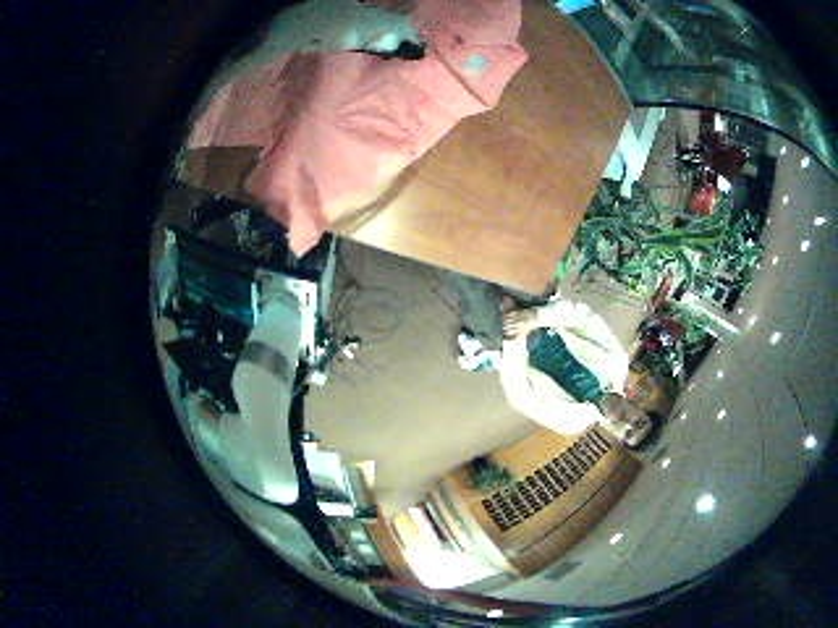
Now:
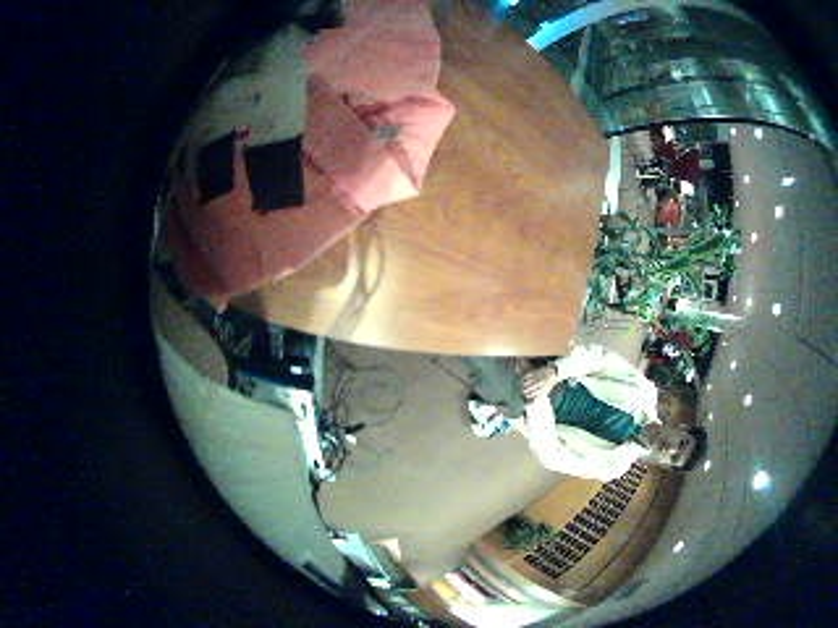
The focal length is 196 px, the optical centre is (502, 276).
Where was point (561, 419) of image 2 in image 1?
[533, 363]
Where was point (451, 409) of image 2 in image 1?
[443, 339]
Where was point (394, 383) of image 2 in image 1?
[394, 305]
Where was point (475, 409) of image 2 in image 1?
[463, 342]
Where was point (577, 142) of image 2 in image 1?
[589, 101]
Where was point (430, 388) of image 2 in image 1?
[427, 315]
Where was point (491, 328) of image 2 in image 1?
[468, 248]
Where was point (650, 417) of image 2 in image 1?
[615, 387]
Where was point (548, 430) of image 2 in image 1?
[519, 369]
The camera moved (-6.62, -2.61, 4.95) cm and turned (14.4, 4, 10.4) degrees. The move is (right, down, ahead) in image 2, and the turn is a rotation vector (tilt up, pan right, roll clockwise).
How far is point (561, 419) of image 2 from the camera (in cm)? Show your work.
Same point in image 1: (533, 363)
Lens distortion: too large to triangulate
Depth ≈ 65.5 cm
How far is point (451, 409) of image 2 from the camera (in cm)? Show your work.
Same point in image 1: (443, 339)
Lens distortion: too large to triangulate
Depth ≈ 112.1 cm
